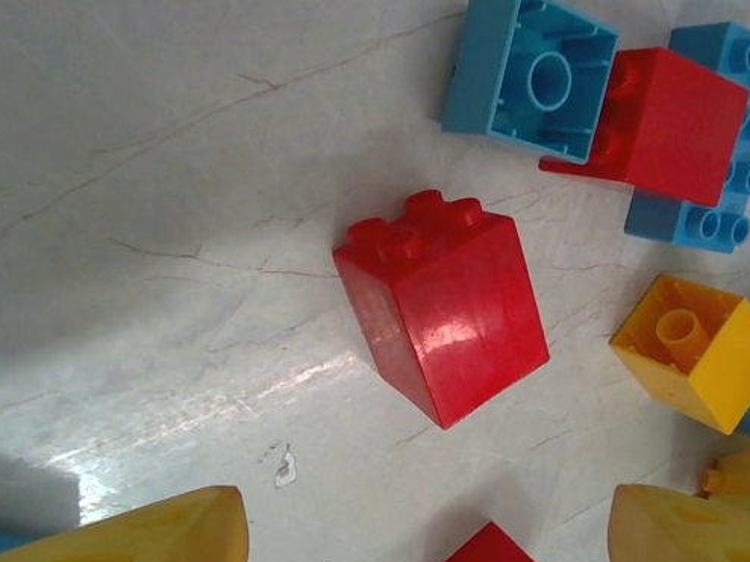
left or right to line up w/ the yellow brick at pixel (x=693, y=349)?
Right
sideways and vertical correction to aim the gripper at the tall red brick at pixel (x=438, y=303)? Measure in inches.
Right 0.1 inches and up 0.7 inches
How far forward of the tool tip is the tall red brick at pixel (x=438, y=303), along the tool axis? Measure in inches.
About 1.6 inches
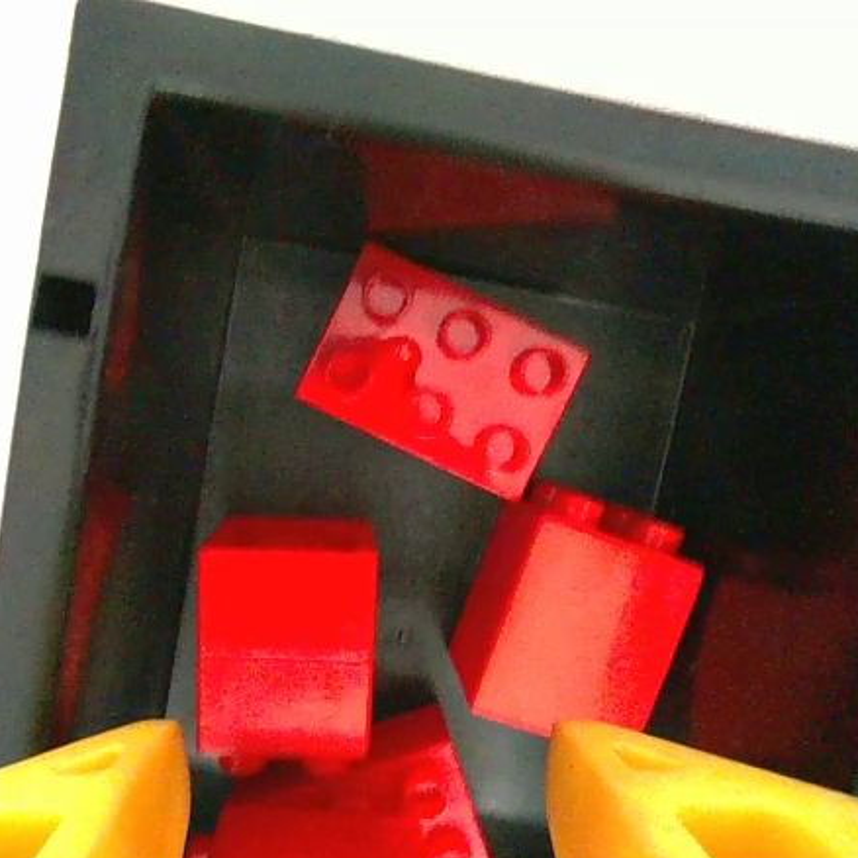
left or right to line up w/ the studs-up brick at pixel (x=441, y=371)?
Right
sideways and vertical correction to aim the gripper at the black bin at pixel (x=61, y=492)? Measure in inches.
Left 1.4 inches and up 1.2 inches
How far forward of the tool tip is the studs-up brick at pixel (x=441, y=371), along the tool axis? Measure in inches.
About 2.7 inches
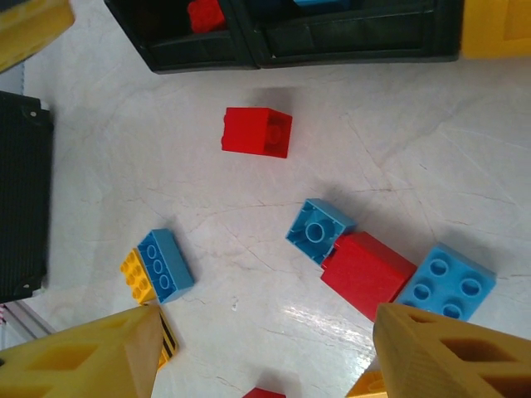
left or right to line up w/ the loose blue brick at pixel (x=319, y=230)?
Right
How far forward of the tool tip is the loose blue brick at pixel (x=319, y=230), along the tool axis? Measure in inches.
About 4.6 inches
